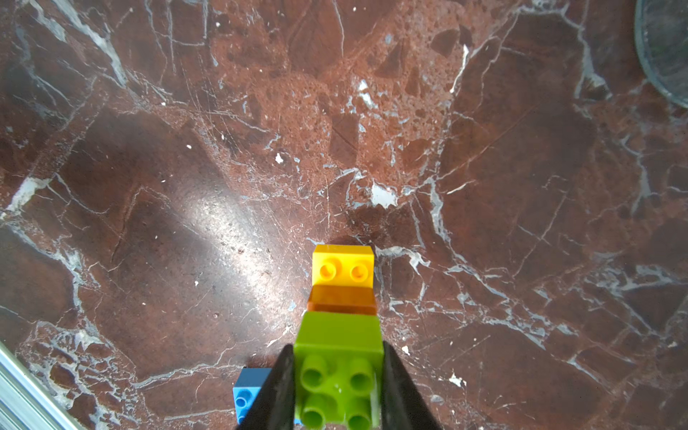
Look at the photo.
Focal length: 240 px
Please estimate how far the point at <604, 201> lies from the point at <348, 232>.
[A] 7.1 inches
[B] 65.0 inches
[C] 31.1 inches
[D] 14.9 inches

[A] 7.1 inches

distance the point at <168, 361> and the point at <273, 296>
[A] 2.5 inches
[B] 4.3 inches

[B] 4.3 inches

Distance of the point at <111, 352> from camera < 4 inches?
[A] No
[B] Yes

[A] No

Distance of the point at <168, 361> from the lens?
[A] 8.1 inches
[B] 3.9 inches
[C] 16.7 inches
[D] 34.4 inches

[A] 8.1 inches

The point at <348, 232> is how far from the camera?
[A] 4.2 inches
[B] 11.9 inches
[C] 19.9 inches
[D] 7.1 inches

[D] 7.1 inches

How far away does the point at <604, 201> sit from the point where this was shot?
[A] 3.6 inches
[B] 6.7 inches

[B] 6.7 inches

